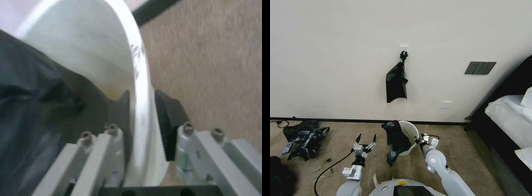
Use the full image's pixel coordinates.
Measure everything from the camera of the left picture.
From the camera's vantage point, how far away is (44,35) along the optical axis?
17.6 cm

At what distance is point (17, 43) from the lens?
0.551 feet

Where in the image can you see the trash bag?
(32, 109)

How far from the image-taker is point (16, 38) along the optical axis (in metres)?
0.171

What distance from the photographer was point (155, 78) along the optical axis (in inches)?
14.09
